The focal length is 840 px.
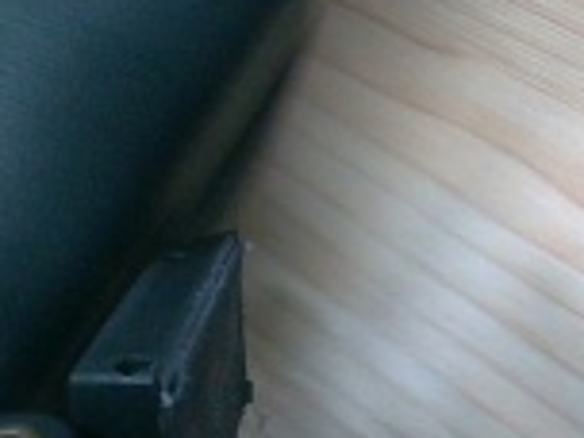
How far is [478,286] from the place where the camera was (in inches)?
5.35

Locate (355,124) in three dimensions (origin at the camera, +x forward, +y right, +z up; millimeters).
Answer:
(155, 12, 17)

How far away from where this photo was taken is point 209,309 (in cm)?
8.3

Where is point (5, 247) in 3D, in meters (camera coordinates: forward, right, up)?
(0.095, -0.032, -0.003)

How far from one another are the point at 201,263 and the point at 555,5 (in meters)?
0.115

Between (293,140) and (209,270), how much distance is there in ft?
0.226

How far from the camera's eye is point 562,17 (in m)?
0.170

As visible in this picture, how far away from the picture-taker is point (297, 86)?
6.33 inches

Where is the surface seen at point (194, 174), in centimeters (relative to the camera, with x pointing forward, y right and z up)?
(12.0, -1.4, 0.6)

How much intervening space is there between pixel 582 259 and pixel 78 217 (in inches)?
3.30

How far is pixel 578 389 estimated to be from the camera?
0.125 m

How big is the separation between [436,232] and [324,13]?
0.056 metres

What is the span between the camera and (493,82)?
161 mm

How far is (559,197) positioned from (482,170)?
1.4 cm

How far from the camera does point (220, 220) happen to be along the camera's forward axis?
14.4cm

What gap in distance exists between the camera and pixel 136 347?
0.240ft

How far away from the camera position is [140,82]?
10.3 centimetres

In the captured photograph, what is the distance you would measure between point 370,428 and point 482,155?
0.056 metres
